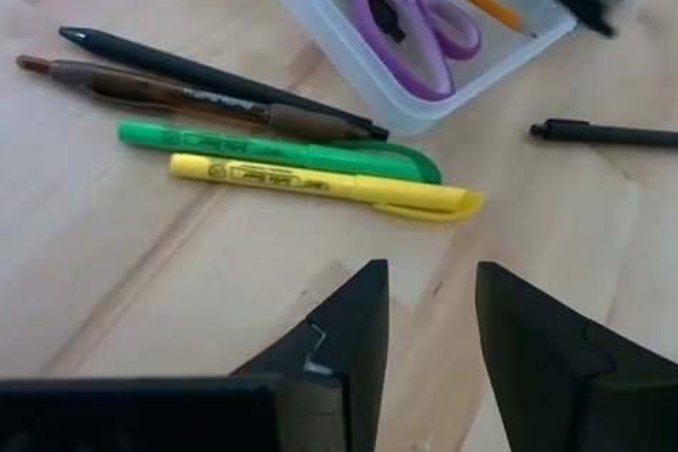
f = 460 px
To avoid the green pen at (274, 153), the gripper should sidestep right.
The gripper backs away from the yellow pen at (316, 184) by moving to the right.
